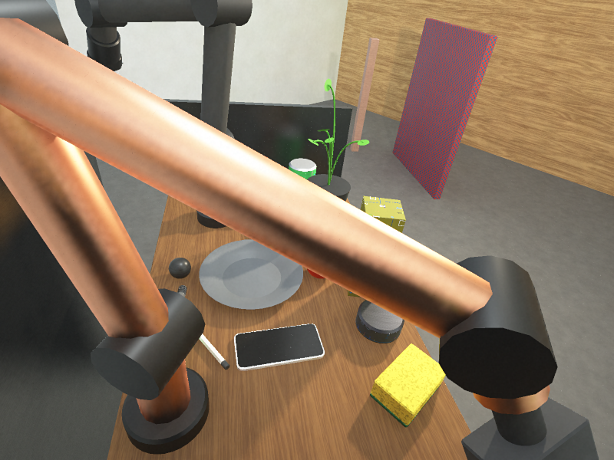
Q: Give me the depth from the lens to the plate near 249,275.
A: 0.756 m
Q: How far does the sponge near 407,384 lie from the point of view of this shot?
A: 0.545 m
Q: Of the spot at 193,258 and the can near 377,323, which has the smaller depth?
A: the can near 377,323
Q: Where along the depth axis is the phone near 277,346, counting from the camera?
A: 0.615 m
